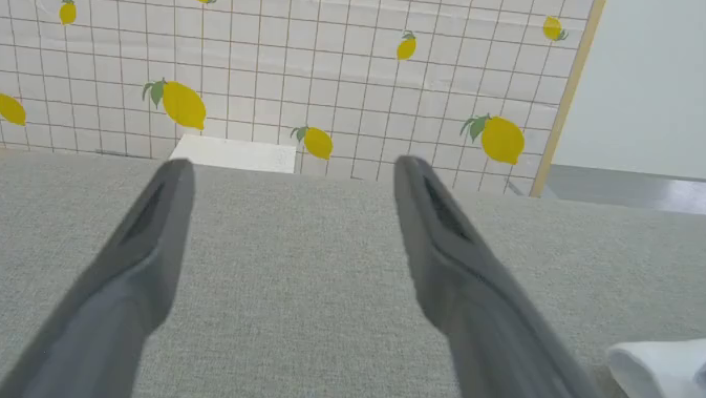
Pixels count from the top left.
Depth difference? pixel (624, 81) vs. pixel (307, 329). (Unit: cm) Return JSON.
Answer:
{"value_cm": 83.6}
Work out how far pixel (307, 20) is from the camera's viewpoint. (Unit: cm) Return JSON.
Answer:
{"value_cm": 86.8}
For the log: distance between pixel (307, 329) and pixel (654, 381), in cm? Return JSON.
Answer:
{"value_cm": 17.2}
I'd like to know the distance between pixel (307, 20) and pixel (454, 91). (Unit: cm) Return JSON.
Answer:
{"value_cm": 29.6}
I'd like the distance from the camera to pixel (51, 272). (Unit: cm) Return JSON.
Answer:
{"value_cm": 31.1}
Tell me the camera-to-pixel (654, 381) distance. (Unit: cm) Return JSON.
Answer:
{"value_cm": 27.7}
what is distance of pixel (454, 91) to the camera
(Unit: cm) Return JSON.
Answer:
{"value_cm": 95.6}
